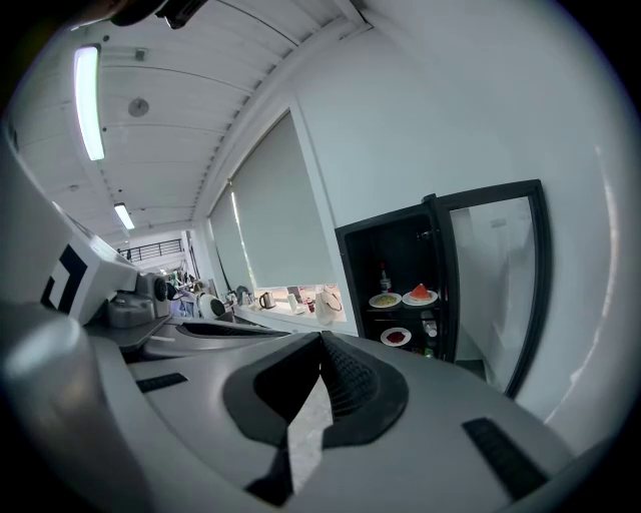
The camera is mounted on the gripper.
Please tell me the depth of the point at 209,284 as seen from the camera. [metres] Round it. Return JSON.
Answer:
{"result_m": 3.6}
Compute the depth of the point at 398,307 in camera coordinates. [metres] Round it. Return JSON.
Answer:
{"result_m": 0.6}
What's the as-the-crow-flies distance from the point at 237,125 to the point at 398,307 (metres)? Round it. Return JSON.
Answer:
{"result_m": 2.5}
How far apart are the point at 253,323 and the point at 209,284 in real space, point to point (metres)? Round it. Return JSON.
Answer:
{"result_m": 2.5}
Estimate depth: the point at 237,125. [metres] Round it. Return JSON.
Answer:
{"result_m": 1.4}
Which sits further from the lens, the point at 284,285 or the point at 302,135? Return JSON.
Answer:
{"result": "point at 284,285"}
